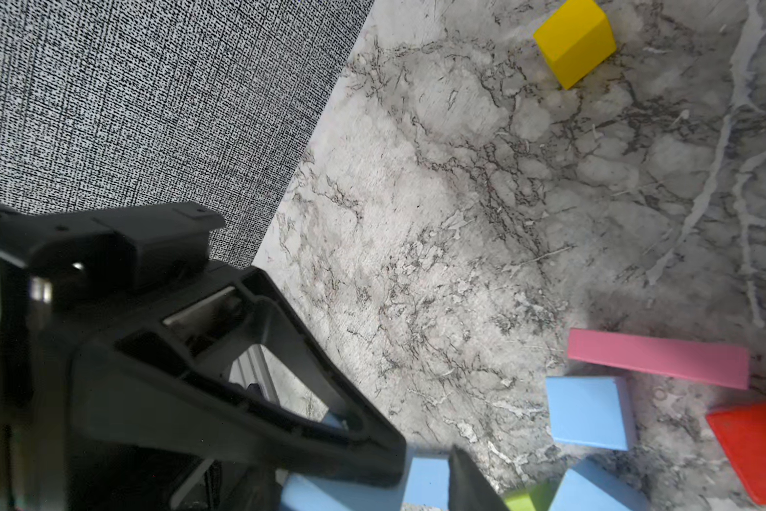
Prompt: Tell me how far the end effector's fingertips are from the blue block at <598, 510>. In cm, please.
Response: ~12.7 centimetres

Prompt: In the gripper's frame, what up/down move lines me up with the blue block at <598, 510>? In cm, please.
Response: down: 6.4 centimetres

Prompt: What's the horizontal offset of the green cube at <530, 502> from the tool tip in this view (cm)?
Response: right: 8.5 centimetres

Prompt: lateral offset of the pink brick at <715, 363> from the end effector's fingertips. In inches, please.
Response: right: 5.5 inches

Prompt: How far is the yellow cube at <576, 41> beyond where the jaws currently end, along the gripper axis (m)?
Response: ~0.174 metres

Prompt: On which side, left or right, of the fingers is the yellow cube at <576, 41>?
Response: right

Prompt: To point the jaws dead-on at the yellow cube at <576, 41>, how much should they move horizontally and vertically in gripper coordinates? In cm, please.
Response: right: 12.5 centimetres, up: 12.1 centimetres

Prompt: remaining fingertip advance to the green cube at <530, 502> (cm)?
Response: ~4.3 centimetres

